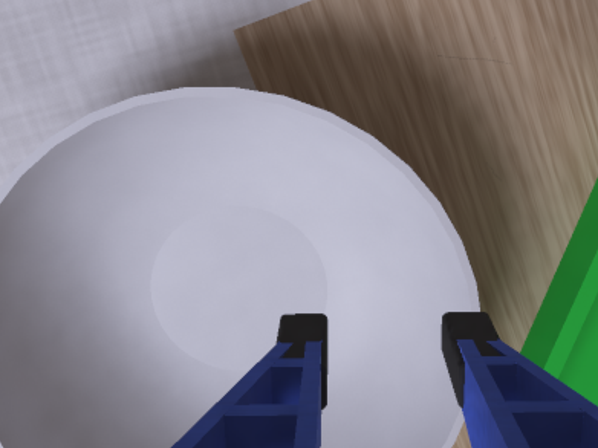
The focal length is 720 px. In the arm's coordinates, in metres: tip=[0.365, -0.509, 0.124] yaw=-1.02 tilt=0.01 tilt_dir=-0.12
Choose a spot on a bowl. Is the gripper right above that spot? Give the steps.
Bowl: pixel (204, 274)
Spot straight below the gripper: (361, 189)
Error right in the picture ≈ -0.063 m
Error up in the picture ≈ -0.040 m
Picture right, in the arm's axes = (cos(yaw), sin(yaw)) = (cos(-1.02), sin(-1.02)) = (0.523, -0.852)
Picture up, in the arm's axes = (-sin(yaw), cos(yaw)) = (0.852, 0.523)
Move = error right × picture right + error up × picture up = -0.063 × (0.523, -0.852) + (-0.040) × (0.852, 0.523) = (-0.067, 0.033) m
New position = tip + move = (0.365, -0.509) + (-0.067, 0.033) = (0.298, -0.476) m
Length of the move = √((-0.067)² + 0.033²) = 0.075 m
Lined up (within 0.02 m)? 0.075 ≥ 0.02, so no
